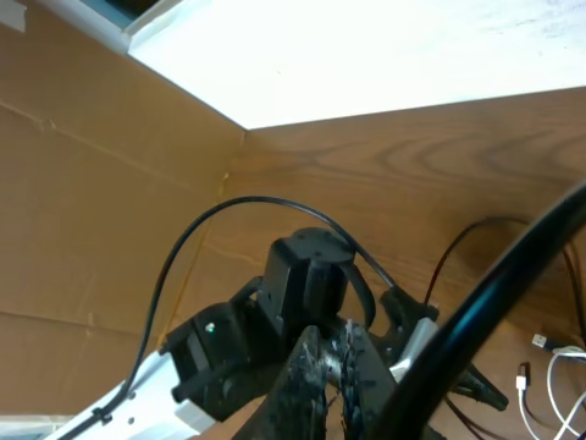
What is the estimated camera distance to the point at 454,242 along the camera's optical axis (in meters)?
0.563

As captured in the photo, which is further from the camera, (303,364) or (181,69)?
(181,69)

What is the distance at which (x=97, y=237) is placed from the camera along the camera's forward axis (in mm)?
943

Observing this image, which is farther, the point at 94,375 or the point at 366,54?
the point at 94,375

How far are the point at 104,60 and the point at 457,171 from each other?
79.7 cm

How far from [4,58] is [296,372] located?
39.01 inches

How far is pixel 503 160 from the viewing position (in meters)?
0.553

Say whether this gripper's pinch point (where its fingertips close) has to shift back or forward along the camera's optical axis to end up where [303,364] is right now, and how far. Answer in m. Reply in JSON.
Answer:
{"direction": "back", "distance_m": 0.019}

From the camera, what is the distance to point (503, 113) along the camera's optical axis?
57.9 cm

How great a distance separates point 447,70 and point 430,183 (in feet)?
0.576

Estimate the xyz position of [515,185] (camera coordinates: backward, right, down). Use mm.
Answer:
(-527, 312, -49)

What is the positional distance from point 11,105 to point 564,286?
1.006m

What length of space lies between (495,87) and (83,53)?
0.837m

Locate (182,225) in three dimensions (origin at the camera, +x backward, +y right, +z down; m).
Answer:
(-1.058, -0.284, 0.014)

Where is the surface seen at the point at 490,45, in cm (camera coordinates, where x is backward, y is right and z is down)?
(-50.0, 26.1, -23.1)

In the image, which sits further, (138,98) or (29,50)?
(138,98)

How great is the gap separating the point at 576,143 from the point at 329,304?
0.413m

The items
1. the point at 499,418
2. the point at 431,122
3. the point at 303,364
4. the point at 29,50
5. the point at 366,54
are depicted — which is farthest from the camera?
the point at 29,50

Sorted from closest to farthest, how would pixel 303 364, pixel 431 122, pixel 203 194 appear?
pixel 303 364
pixel 431 122
pixel 203 194

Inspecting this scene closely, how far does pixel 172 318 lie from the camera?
1056mm

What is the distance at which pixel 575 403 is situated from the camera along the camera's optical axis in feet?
1.308

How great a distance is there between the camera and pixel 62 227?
0.900m

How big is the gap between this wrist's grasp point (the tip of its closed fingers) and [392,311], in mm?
217

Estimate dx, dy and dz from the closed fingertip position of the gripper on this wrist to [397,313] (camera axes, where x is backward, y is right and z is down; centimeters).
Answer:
(-19.5, 7.0, 3.5)

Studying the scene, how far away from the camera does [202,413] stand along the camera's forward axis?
303 millimetres

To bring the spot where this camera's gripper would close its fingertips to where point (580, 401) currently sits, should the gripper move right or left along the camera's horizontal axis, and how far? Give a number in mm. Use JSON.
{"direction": "right", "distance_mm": 299}

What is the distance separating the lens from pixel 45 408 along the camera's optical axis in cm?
92.3
